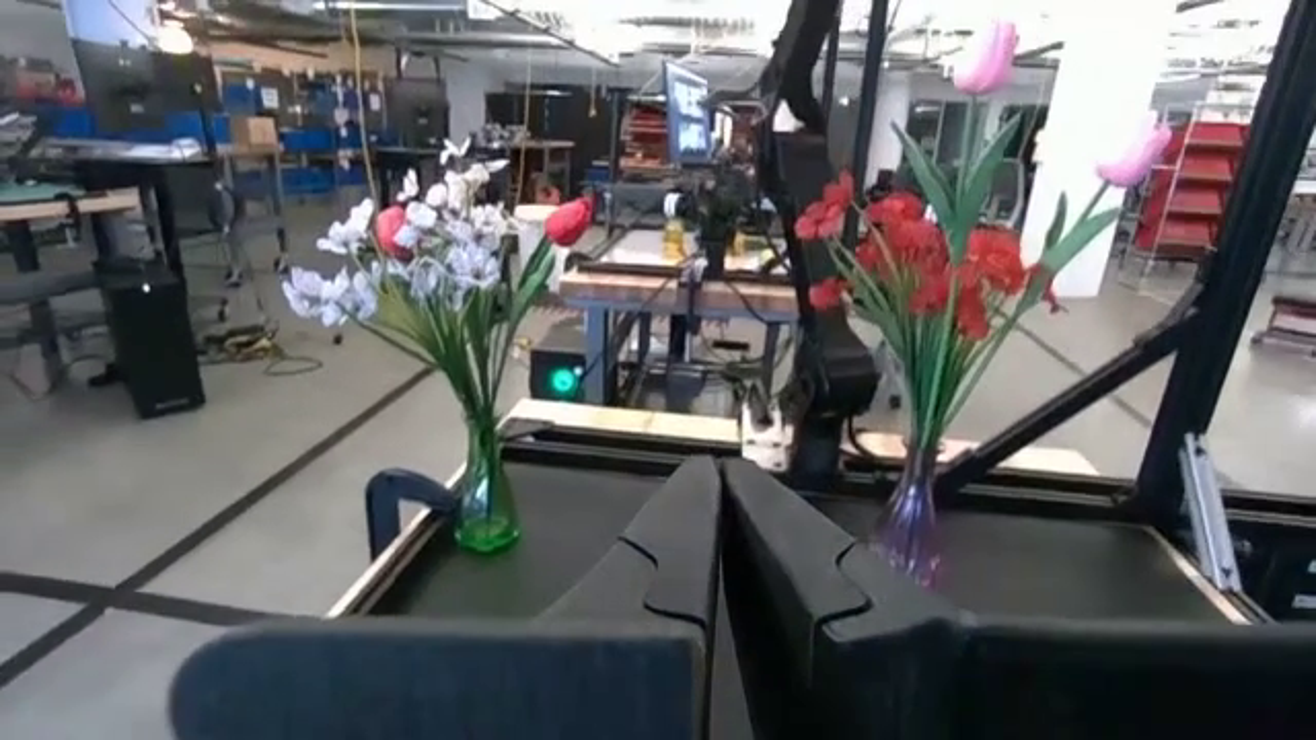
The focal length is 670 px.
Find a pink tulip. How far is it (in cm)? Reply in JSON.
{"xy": [1121, 171], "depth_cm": 45.6}
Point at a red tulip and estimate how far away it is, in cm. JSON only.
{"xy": [568, 218], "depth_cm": 56.2}
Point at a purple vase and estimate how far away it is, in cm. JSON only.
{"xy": [907, 543], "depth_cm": 54.8}
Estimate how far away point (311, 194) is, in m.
4.834
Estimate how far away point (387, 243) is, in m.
0.515
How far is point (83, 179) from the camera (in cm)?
330.7
